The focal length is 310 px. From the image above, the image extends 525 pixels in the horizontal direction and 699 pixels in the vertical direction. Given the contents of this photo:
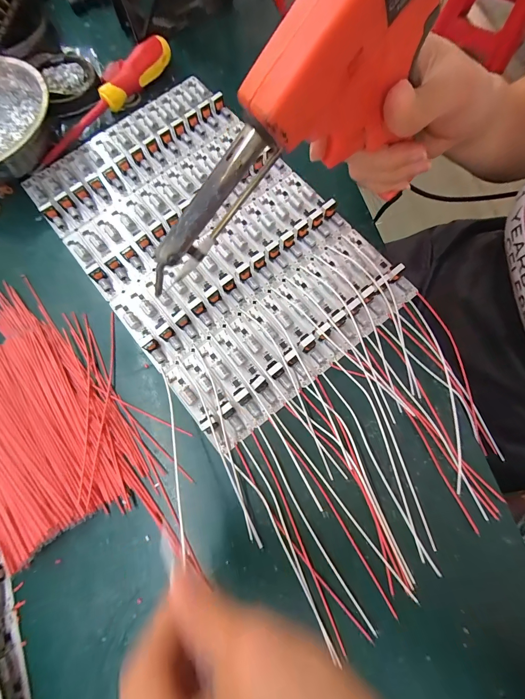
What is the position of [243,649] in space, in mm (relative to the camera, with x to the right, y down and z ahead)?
(-7, 106, 109)

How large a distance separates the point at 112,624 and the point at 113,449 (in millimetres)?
104

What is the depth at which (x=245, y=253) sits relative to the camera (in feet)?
0.835

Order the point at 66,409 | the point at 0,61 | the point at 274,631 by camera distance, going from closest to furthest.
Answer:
the point at 274,631, the point at 66,409, the point at 0,61

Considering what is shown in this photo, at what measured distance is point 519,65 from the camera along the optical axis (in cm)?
124.0

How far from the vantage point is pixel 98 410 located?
223 mm

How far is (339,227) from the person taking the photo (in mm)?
257

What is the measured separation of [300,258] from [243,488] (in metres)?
0.179

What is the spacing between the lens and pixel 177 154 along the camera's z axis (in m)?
0.280

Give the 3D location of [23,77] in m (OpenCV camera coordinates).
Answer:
(-0.214, -0.244, 0.277)

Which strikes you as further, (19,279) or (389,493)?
(19,279)

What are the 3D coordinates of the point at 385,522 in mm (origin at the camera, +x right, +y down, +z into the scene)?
(81, 113, 203)

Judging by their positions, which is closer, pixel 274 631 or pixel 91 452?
pixel 274 631

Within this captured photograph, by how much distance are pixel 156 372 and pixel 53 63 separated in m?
0.347

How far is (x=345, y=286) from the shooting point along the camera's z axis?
9.47 inches

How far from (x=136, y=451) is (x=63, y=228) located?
199 millimetres

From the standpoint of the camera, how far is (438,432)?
0.704ft

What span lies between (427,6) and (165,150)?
0.222m

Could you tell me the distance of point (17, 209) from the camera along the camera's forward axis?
0.278 meters

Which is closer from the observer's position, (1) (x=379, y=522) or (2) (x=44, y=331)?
(1) (x=379, y=522)

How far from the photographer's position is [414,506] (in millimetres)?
204

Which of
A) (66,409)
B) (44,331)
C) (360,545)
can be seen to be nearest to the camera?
(360,545)

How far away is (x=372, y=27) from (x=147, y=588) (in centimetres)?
31.4
